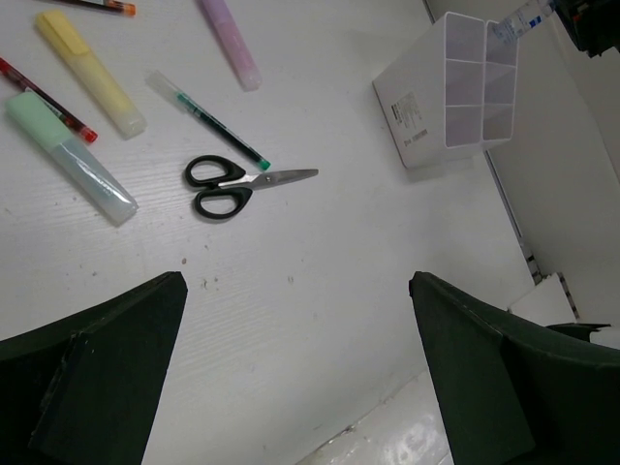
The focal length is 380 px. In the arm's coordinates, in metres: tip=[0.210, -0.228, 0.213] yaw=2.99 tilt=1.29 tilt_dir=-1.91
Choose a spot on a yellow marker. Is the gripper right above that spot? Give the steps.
Yellow marker: pixel (54, 26)
Going straight down, the gripper lands at: (171, 330)
Offset right in the image ≈ -0.127 m
Offset up in the image ≈ 0.237 m
Image right, in the arm's axes = (cos(yaw), sin(yaw)) = (cos(2.99), sin(2.99)) = (-0.989, 0.151)
Image up, in the arm's axes = (-sin(yaw), cos(yaw)) = (-0.151, -0.989)
Move = offset right × image right + offset up × image up = -0.127 × (-0.989, 0.151) + 0.237 × (-0.151, -0.989) = (0.090, -0.254) m
New position = tip + move = (0.210, -0.228) + (0.090, -0.254) = (0.300, -0.482) m
Distance to move = √(0.090² + (-0.254)²) = 0.269 m
Lined up (within 0.02 m)? 0.269 ≥ 0.02, so no
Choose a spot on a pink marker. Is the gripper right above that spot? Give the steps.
Pink marker: pixel (246, 60)
Going straight down, the gripper lands at: (171, 330)
Offset right in the image ≈ 0.041 m
Offset up in the image ≈ 0.289 m
Image right, in the arm's axes = (cos(yaw), sin(yaw)) = (cos(2.99), sin(2.99)) = (-0.989, 0.151)
Image up, in the arm's axes = (-sin(yaw), cos(yaw)) = (-0.151, -0.989)
Move = offset right × image right + offset up × image up = 0.041 × (-0.989, 0.151) + 0.289 × (-0.151, -0.989) = (-0.084, -0.280) m
New position = tip + move = (0.210, -0.228) + (-0.084, -0.280) = (0.126, -0.508) m
Distance to move = √((-0.084)² + (-0.280)²) = 0.292 m
Lined up (within 0.02 m)? 0.292 ≥ 0.02, so no
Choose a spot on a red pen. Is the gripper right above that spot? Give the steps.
Red pen: pixel (68, 118)
Going straight down, the gripper lands at: (171, 330)
Offset right in the image ≈ -0.104 m
Offset up in the image ≈ 0.161 m
Image right, in the arm's axes = (cos(yaw), sin(yaw)) = (cos(2.99), sin(2.99)) = (-0.989, 0.151)
Image up, in the arm's axes = (-sin(yaw), cos(yaw)) = (-0.151, -0.989)
Move = offset right × image right + offset up × image up = -0.104 × (-0.989, 0.151) + 0.161 × (-0.151, -0.989) = (0.079, -0.175) m
New position = tip + move = (0.210, -0.228) + (0.079, -0.175) = (0.289, -0.403) m
Distance to move = √(0.079² + (-0.175)²) = 0.192 m
Lined up (within 0.02 m)? 0.192 ≥ 0.02, so no
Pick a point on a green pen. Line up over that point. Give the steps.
Green pen: pixel (158, 81)
Going straight down, the gripper lands at: (171, 330)
Offset right in the image ≈ -0.041 m
Offset up in the image ≈ 0.231 m
Image right, in the arm's axes = (cos(yaw), sin(yaw)) = (cos(2.99), sin(2.99)) = (-0.989, 0.151)
Image up, in the arm's axes = (-sin(yaw), cos(yaw)) = (-0.151, -0.989)
Move = offset right × image right + offset up × image up = -0.041 × (-0.989, 0.151) + 0.231 × (-0.151, -0.989) = (0.006, -0.235) m
New position = tip + move = (0.210, -0.228) + (0.006, -0.235) = (0.216, -0.463) m
Distance to move = √(0.006² + (-0.235)²) = 0.235 m
Already lined up (within 0.02 m)? 0.235 ≥ 0.02, so no
